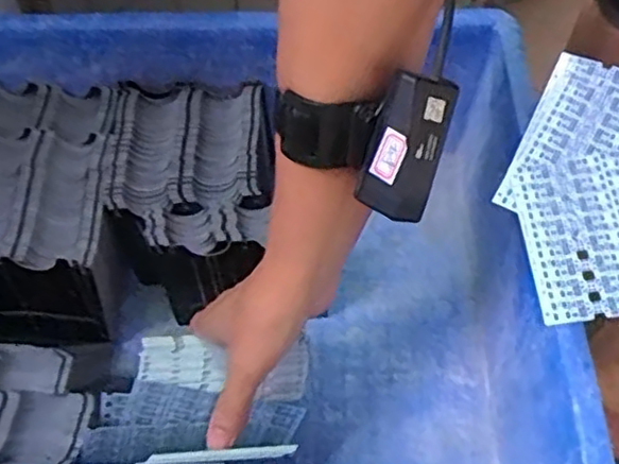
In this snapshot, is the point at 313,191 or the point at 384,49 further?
the point at 313,191

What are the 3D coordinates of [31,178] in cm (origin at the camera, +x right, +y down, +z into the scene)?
(-21.4, -4.1, 53.1)

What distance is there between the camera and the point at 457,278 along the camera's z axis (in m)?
0.591

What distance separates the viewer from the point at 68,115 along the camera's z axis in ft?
1.856

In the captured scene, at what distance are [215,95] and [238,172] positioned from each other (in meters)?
0.078

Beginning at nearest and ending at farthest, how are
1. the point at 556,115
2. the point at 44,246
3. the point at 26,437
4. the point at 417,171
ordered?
the point at 417,171
the point at 556,115
the point at 26,437
the point at 44,246

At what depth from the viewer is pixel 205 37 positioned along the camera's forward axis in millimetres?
523

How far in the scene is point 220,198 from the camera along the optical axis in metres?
0.523

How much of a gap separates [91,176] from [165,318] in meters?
0.137

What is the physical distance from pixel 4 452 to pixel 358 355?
26.6 centimetres

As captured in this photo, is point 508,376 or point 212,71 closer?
point 508,376

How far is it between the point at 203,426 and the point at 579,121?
0.973 ft

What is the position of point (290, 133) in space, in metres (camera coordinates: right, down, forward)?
(-0.010, -0.052, 0.364)

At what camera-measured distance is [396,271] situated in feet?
1.967

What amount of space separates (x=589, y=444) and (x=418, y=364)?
203mm

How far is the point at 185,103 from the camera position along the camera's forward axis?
562mm

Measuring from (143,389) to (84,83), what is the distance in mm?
260

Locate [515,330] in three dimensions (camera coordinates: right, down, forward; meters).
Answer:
(0.138, 0.066, 0.467)

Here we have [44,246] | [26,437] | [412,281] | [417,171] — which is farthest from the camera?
[412,281]

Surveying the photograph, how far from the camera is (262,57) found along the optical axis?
1.752ft

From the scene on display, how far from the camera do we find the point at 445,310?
57.7 centimetres

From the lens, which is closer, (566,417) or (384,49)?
(384,49)

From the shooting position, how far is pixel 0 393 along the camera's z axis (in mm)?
462
